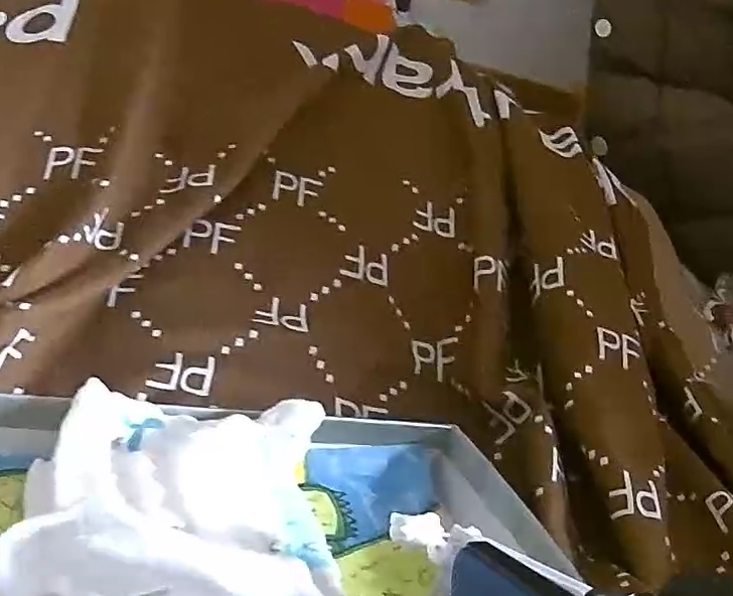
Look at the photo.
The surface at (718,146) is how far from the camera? 66.9 centimeters.
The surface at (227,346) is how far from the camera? 40.0 centimeters.
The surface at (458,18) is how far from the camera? 101.4 centimeters.
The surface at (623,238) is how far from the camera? 60.3 centimeters.
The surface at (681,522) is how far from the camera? 36.3 centimeters.
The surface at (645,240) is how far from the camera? 61.8 centimeters.
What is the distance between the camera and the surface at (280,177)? 49.8 centimeters.
